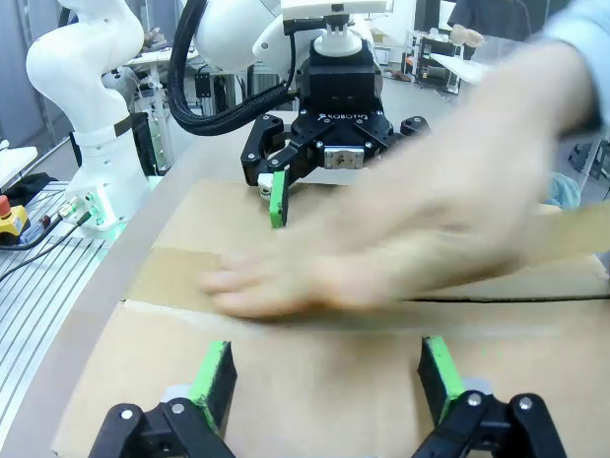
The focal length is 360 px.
Query: Need the camera-distance difference: the point at x=151, y=7 minus the point at x=38, y=453. Give it in cm. Return JSON.
Result: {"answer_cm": 320.3}
Query: Need the camera-distance difference: the point at x=195, y=173 minus the point at x=558, y=410. Give it in cm. Return JSON.
Result: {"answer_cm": 40.6}
Query: Need the camera-distance difference: the point at x=528, y=332 minus the point at x=582, y=439. Give it in cm. Return JSON.
Result: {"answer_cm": 5.3}
Query: What's the camera's distance to the point at x=558, y=412 (cm)? Return JSON.
Result: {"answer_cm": 11.6}
Query: Can you estimate how far the point at x=582, y=439 is from the point at x=558, y=412 (cm)? Return JSON.
Result: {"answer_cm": 2.0}
